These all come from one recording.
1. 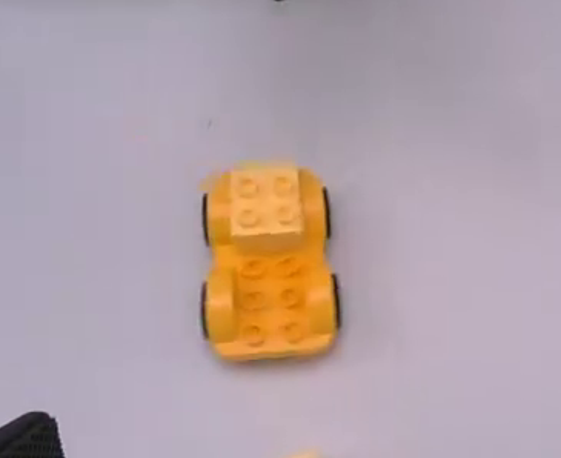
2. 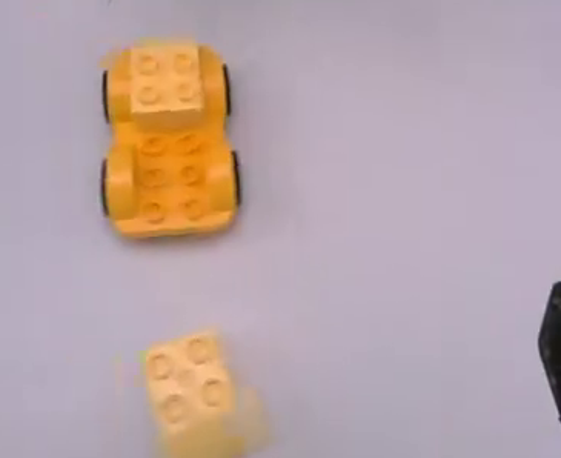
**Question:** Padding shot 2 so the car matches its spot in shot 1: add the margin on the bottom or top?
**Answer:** top

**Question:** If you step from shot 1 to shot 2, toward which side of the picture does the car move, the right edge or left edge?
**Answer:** left edge

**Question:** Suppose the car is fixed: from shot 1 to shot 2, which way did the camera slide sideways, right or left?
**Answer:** right

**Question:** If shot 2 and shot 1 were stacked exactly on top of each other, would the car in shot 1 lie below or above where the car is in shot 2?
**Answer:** below

